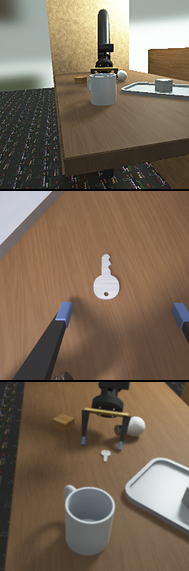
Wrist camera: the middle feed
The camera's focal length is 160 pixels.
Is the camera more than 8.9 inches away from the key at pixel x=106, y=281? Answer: No.
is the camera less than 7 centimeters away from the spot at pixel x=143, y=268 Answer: No.
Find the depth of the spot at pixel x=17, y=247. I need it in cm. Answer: 16.4
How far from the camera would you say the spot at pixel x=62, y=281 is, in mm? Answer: 148
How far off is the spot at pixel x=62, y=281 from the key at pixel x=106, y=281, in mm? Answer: 39
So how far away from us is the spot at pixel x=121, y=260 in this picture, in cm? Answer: 15.1
